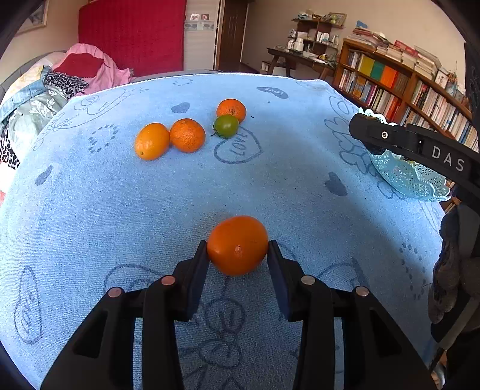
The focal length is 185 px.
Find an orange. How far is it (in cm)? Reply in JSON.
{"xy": [237, 240], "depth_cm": 10.1}
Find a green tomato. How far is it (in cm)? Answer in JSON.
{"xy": [226, 126], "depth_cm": 20.6}
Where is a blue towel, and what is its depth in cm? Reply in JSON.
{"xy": [270, 186], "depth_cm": 18.1}
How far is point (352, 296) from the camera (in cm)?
6.0
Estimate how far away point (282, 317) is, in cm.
10.8
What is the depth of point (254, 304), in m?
0.11
